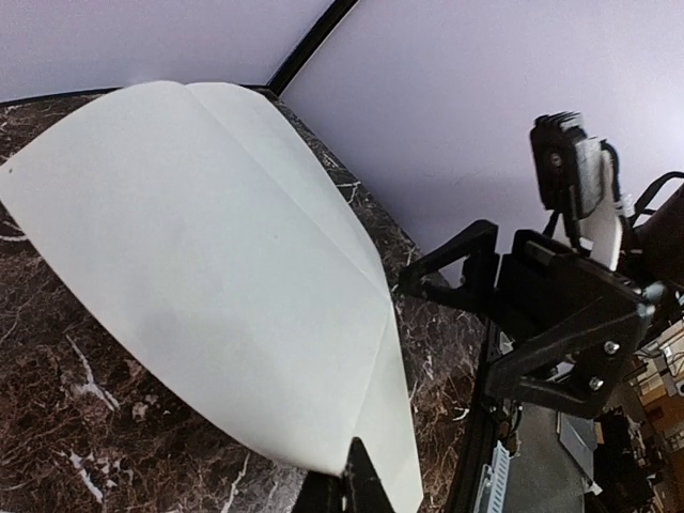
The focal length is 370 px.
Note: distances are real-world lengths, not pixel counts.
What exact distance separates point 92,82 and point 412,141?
2.011ft

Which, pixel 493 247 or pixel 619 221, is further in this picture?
pixel 493 247

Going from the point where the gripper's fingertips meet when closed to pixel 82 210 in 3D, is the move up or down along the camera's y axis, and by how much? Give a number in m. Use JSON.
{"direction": "up", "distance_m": 0.065}

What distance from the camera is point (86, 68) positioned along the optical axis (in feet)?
1.221

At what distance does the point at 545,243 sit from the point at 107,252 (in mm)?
233

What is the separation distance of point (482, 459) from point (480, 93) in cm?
66.1

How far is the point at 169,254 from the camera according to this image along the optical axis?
87mm

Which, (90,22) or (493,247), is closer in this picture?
(493,247)

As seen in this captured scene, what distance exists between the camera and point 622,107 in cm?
51.8

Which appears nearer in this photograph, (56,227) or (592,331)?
(56,227)

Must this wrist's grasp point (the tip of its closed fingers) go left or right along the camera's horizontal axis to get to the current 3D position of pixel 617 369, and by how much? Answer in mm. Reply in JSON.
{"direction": "right", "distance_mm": 132}

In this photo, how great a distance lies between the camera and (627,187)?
564 millimetres

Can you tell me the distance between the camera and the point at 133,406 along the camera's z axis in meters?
0.237

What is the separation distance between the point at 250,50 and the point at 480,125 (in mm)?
484

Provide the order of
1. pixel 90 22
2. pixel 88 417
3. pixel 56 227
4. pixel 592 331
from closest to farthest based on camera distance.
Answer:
pixel 56 227 → pixel 592 331 → pixel 88 417 → pixel 90 22

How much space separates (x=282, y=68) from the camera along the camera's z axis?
780mm

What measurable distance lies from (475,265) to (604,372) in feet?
0.388

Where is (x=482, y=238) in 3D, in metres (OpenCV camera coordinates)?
(0.098, -0.013, 0.228)

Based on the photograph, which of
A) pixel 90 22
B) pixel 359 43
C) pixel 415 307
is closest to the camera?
pixel 90 22

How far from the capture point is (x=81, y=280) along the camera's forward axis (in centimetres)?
6.9

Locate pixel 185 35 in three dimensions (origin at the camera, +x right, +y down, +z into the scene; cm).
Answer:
(-23.4, -35.1, 47.5)

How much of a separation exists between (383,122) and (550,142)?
0.640 meters

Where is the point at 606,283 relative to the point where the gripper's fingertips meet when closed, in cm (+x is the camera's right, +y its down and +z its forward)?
(13.3, -4.1, 5.5)

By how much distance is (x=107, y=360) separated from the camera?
0.801 feet

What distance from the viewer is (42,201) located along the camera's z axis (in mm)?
62

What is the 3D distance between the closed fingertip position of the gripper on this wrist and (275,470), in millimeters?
236

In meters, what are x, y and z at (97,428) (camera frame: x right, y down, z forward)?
(-0.171, 0.123, 0.209)
